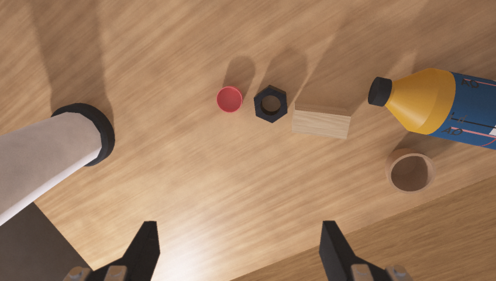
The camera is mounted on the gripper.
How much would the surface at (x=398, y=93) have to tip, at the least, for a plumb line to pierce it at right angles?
36°
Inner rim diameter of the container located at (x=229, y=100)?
3.1 cm
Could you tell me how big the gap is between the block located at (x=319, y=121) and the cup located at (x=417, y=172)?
6.2 cm
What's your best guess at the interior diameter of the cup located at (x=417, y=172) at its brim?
4.5 cm
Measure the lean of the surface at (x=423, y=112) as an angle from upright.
54°
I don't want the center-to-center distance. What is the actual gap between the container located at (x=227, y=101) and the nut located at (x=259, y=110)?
1.5 cm
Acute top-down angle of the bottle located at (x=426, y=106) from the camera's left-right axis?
11°
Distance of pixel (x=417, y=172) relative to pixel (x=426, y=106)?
11.1 cm
